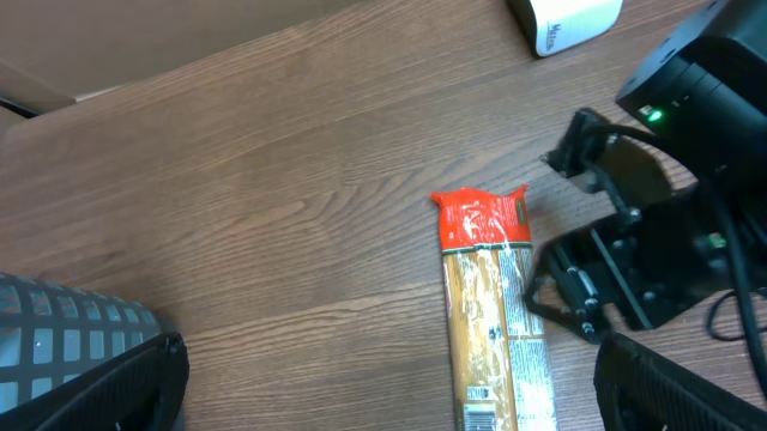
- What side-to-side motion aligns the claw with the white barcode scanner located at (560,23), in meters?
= right: 0.176
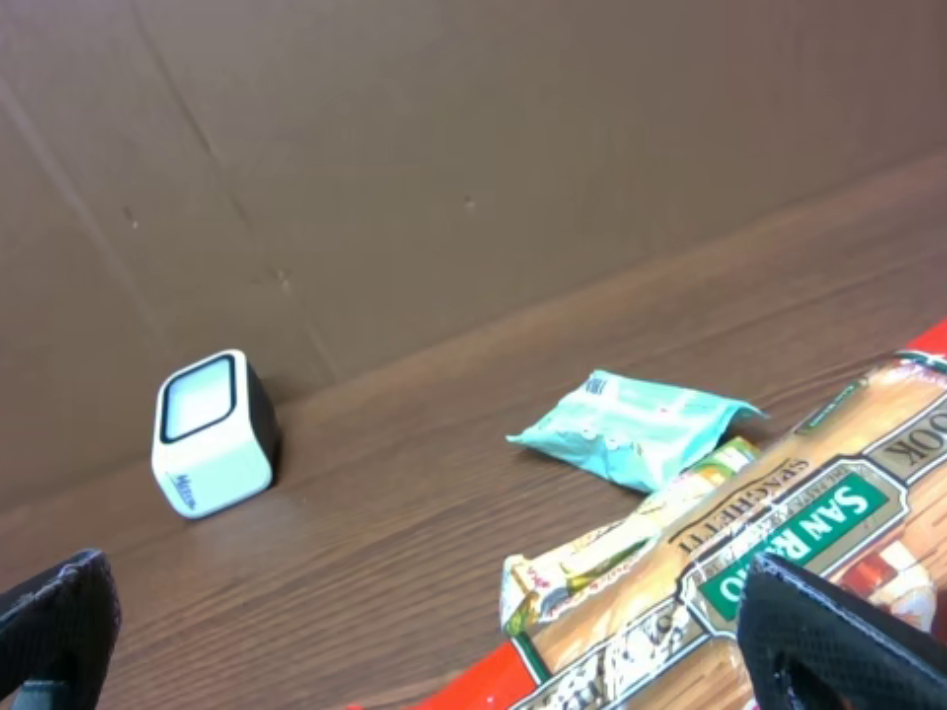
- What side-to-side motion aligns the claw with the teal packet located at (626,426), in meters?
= right: 0.115
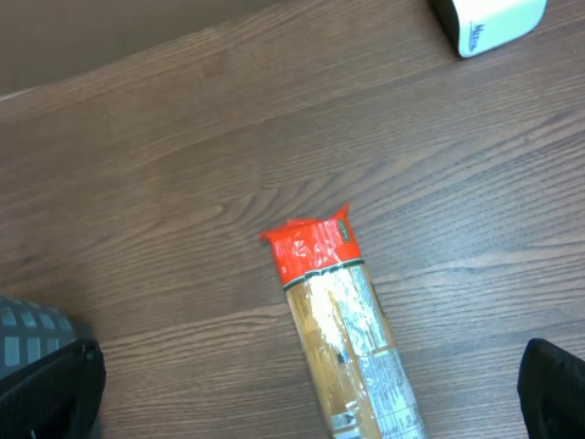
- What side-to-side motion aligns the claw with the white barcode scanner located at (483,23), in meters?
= right: 0.176
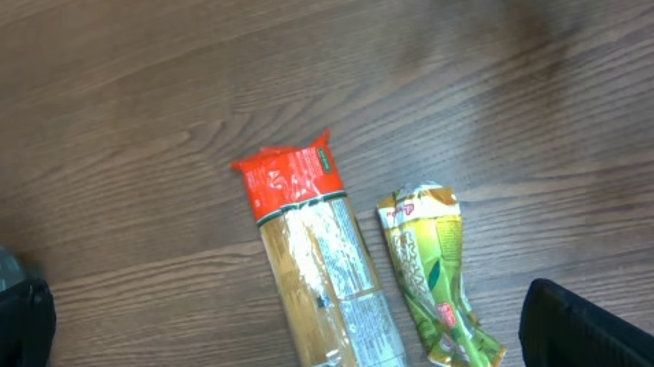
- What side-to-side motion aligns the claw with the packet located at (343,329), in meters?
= right: 0.048
